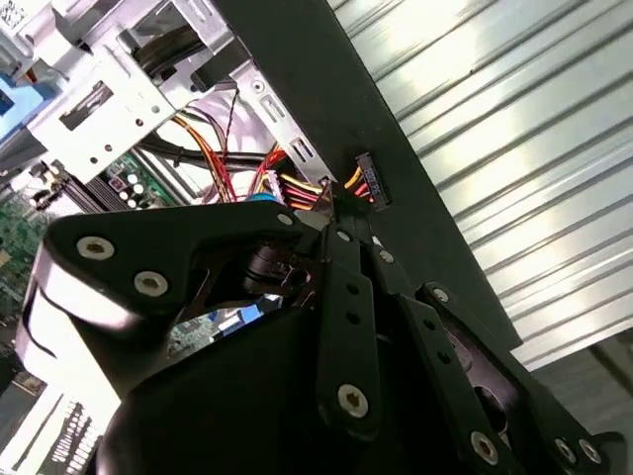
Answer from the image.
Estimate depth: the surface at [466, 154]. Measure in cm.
36.2 cm, roughly.
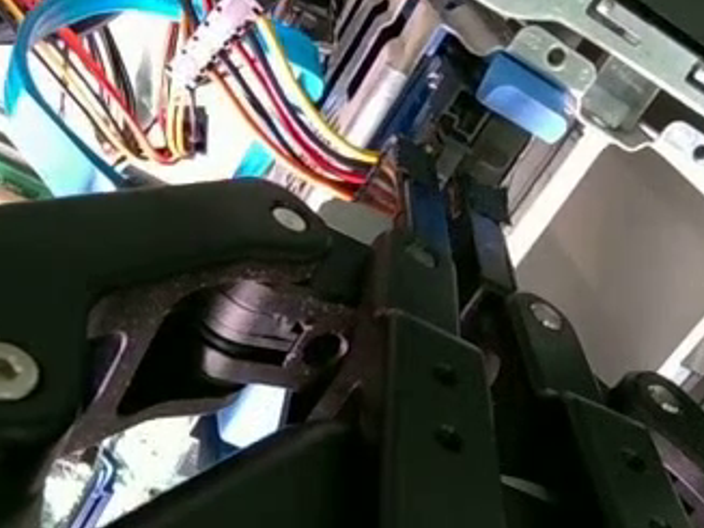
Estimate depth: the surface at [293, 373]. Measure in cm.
11.4 cm, roughly.
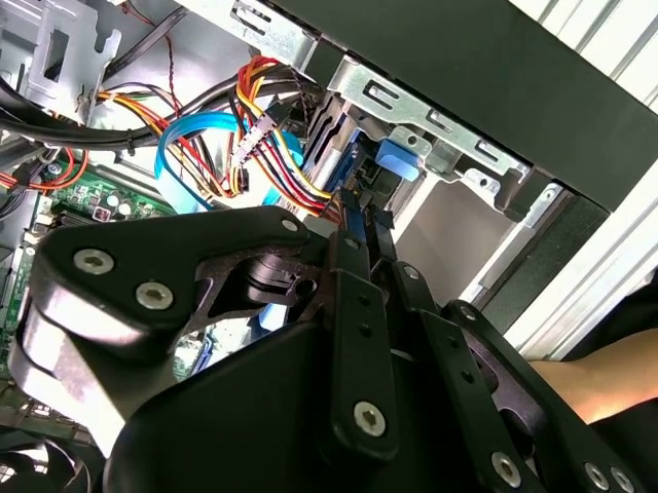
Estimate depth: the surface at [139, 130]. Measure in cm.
24.0 cm, roughly.
